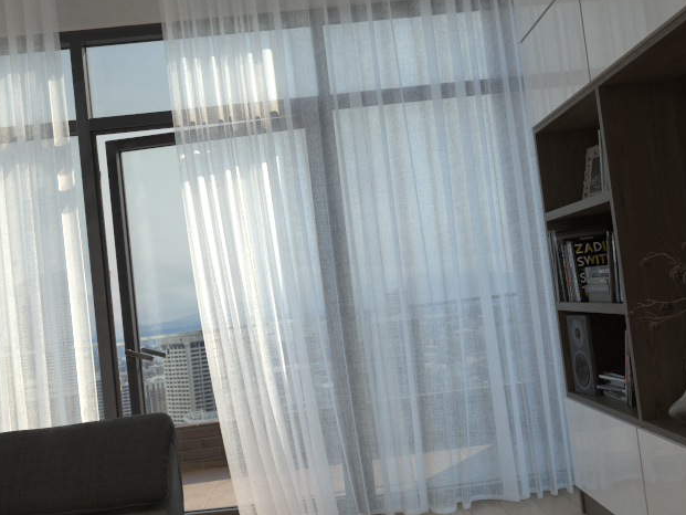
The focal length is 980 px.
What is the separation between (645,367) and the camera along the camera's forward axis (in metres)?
3.27

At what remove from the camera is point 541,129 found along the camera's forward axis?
4196mm

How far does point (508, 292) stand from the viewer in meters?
4.74

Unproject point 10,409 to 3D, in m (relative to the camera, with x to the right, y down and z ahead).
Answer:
(-1.51, 0.69, 4.58)

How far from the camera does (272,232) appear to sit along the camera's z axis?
467 centimetres

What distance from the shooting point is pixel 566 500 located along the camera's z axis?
4.54 meters

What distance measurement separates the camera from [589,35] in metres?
3.27

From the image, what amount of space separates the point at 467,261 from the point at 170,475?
6.91ft

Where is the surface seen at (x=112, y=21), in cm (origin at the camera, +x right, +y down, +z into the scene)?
(-112, -115, 479)

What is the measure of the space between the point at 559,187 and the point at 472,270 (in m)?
0.62

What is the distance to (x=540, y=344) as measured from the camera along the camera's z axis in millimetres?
4588

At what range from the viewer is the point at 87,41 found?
4.85 m

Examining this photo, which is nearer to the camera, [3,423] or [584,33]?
[584,33]

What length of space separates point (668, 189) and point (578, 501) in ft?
5.89

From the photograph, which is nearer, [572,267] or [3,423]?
[572,267]

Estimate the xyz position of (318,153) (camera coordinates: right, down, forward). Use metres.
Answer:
(-0.11, -0.49, 4.62)

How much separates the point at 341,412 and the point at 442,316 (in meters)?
0.66

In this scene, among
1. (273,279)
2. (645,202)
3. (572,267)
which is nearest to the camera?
(645,202)

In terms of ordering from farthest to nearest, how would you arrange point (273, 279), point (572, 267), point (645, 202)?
point (273, 279) → point (572, 267) → point (645, 202)

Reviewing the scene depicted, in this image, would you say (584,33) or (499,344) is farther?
(499,344)

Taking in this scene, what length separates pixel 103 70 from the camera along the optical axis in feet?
16.1

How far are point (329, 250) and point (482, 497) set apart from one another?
4.55ft

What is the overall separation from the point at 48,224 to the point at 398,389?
1775mm
